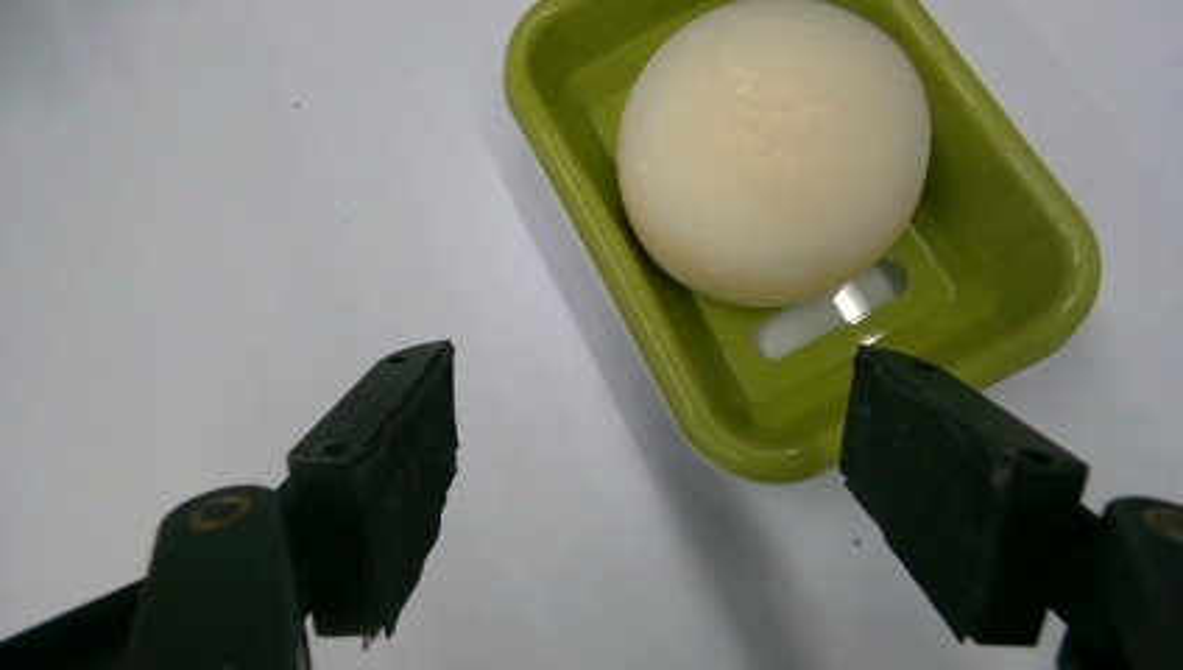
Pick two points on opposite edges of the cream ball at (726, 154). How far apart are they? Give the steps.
True size ≈ 6.4 cm
Edge pixels: (615, 154), (927, 154)
Size in the image = 927 - 615 = 312 px
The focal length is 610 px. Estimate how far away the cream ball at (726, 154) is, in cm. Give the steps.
Depth = focal length × true size / size in the image = 610 × 6.4 / 312 = 12.5 cm
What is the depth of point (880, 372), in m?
0.087
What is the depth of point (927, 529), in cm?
7.7
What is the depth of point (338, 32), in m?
0.200
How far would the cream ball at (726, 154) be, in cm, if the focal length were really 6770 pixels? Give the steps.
Depth = focal length × true size / size in the image = 6770 × 6.4 / 312 = 138.9 cm
